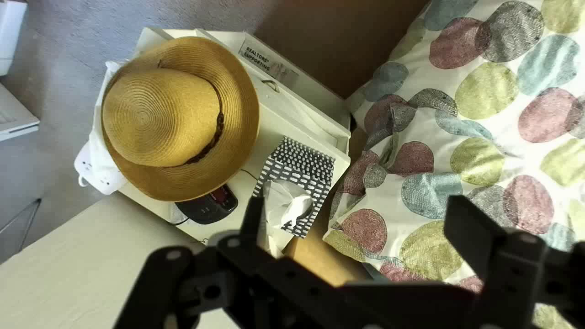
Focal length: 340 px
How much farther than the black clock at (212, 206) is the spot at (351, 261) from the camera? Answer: 152 millimeters
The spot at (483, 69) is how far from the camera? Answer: 829 millimeters
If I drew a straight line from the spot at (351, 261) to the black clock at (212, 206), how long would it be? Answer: 379 millimeters
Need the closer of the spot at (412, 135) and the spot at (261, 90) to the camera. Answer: the spot at (261, 90)
